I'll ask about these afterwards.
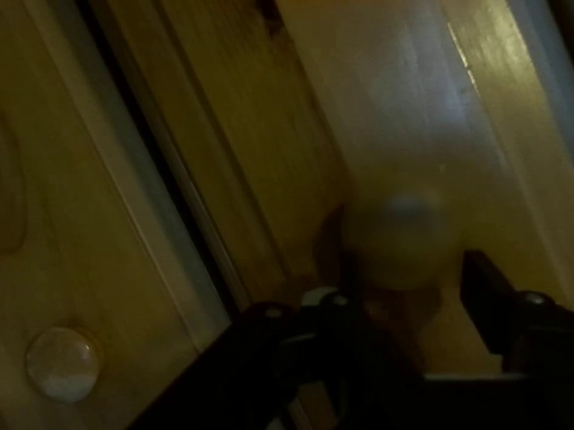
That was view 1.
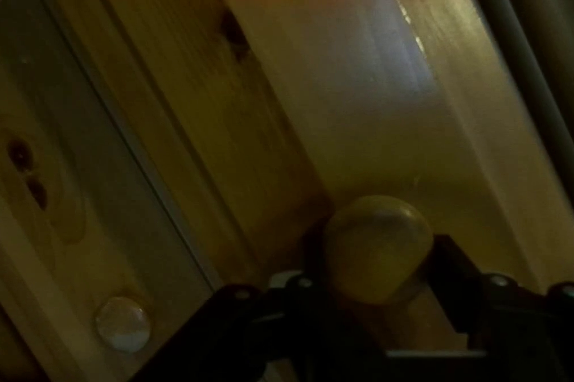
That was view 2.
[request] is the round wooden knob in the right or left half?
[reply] right
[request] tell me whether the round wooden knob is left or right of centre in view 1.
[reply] left
